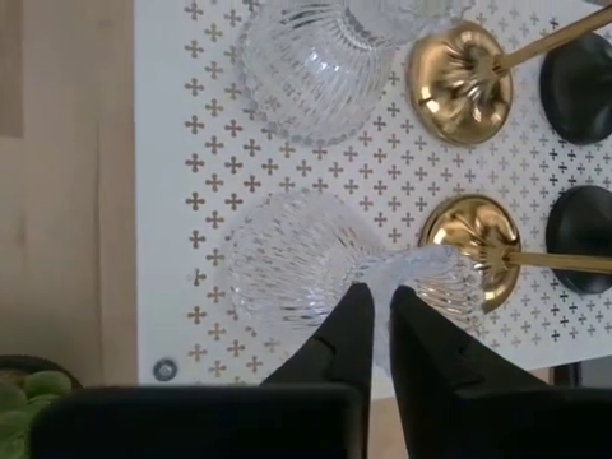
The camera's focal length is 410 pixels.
(1) Which object lies further away from the lens, the spot at [511, 151] or the spot at [33, 61]?
Solution: The spot at [33, 61]
(2) what is distance of the spot at [176, 417] to the camera
No need to be exact.
Solution: 3 cm
(3) What depth does the camera see the spot at [291, 160] at? No need to be exact.
Solution: 19 cm
(4) What is the distance between the camera and the spot at [157, 50]? No need to be exact.
Solution: 17 cm
(5) what is distance of the spot at [353, 97] to the camera
No need to be exact.
Solution: 18 cm
(6) Depth to the spot at [278, 302], please. No need to be exact.
Solution: 18 cm
(7) So how far is the spot at [511, 151] from the spot at [278, 302]? No need to be exact.
Solution: 16 cm
